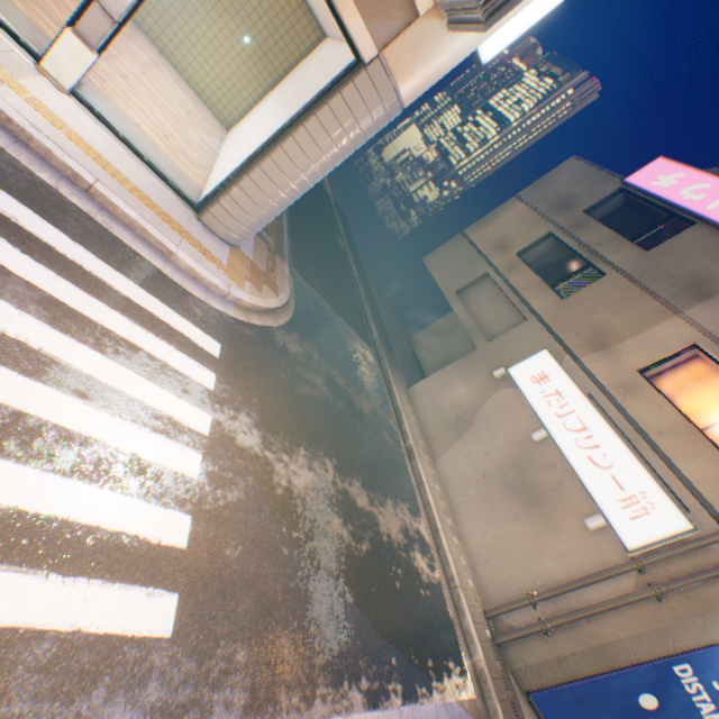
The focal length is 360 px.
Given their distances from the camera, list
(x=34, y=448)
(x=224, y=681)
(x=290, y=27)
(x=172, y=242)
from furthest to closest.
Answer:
1. (x=290, y=27)
2. (x=172, y=242)
3. (x=224, y=681)
4. (x=34, y=448)

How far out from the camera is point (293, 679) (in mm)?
4008

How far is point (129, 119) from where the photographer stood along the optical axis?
23.6 feet

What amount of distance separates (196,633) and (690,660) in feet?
32.9

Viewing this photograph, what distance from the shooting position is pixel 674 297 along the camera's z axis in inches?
438

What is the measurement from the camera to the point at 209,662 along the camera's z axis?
3.38 metres

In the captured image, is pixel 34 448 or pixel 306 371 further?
pixel 306 371

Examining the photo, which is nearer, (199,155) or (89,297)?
(89,297)

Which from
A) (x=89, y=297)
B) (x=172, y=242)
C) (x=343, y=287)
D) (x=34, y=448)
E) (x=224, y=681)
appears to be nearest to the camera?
(x=34, y=448)

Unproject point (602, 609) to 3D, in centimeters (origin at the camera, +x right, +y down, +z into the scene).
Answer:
(541, 556, 800)

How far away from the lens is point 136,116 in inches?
297

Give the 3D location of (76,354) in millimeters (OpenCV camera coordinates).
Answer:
(-3046, -54, 3875)

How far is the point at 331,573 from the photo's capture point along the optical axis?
5.46 meters

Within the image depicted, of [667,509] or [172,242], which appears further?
[667,509]

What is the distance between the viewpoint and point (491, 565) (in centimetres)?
997

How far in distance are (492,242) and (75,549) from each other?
18.2m

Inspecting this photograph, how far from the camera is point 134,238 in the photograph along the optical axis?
5.67 m

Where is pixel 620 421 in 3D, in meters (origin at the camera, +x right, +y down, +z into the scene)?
(7.34, 1.75, 10.10)

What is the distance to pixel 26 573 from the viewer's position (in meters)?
2.65

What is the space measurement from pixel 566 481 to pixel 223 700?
32.0 ft

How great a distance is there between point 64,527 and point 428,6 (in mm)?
8304

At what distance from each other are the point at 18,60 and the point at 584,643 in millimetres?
15050

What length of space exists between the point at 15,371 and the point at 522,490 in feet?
37.4
